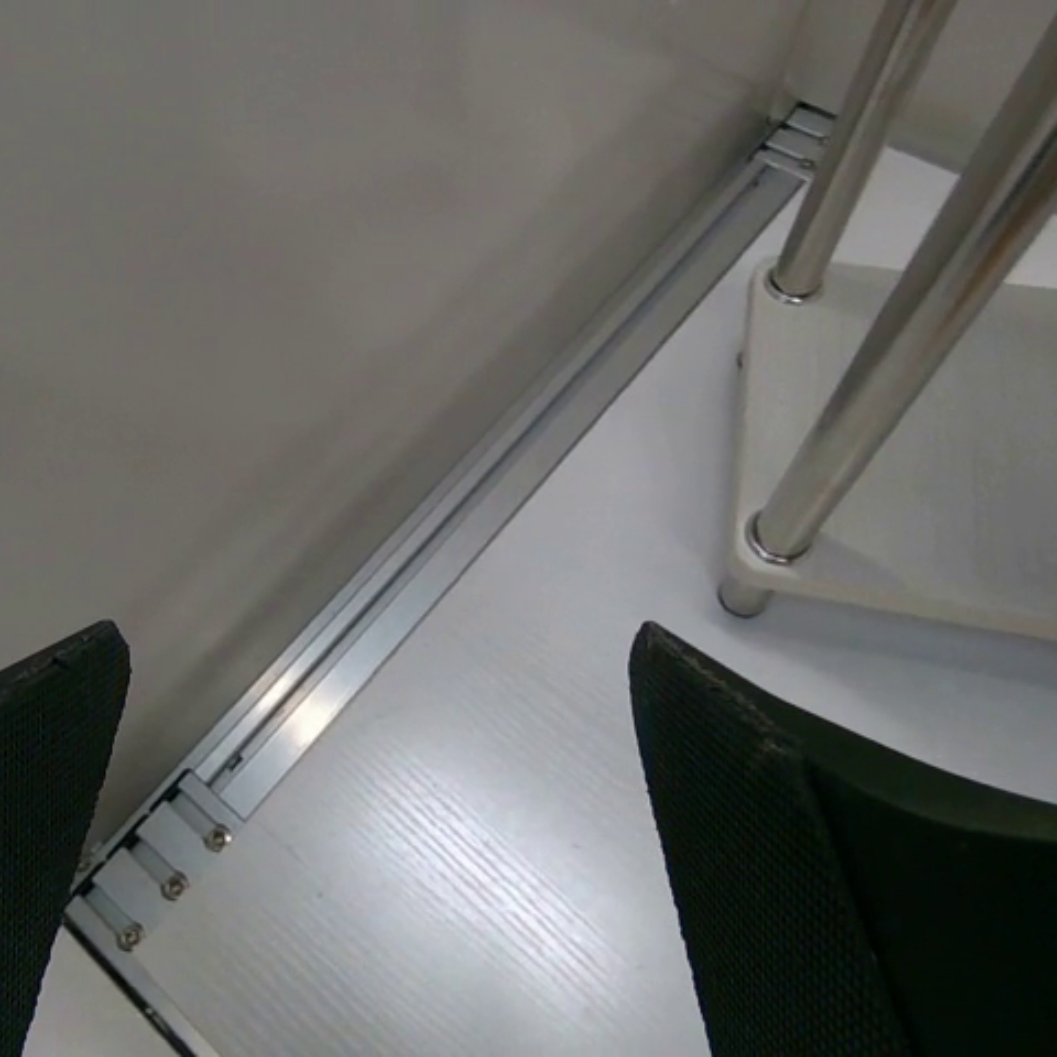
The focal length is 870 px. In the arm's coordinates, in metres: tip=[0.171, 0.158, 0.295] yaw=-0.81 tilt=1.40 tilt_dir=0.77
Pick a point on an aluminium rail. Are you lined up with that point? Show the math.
Aluminium rail: pixel (452, 553)
Where the gripper would land if lowered straight down: (431, 880)
Offset right in the picture ≈ 0.012 m
Offset up in the picture ≈ 0.172 m
Picture right, in the arm's axes = (cos(yaw), sin(yaw)) = (cos(-0.81), sin(-0.81)) = (0.689, -0.724)
Picture up, in the arm's axes = (-sin(yaw), cos(yaw)) = (0.724, 0.689)
Move = offset right × picture right + offset up × picture up = 0.012 × (0.689, -0.724) + 0.172 × (0.724, 0.689) = (0.133, 0.110) m
New position = tip + move = (0.171, 0.158) + (0.133, 0.110) = (0.304, 0.268) m
Distance to move = √(0.133² + 0.110²) = 0.173 m
Lined up (within 0.02 m)? 0.173 ≥ 0.02, so no
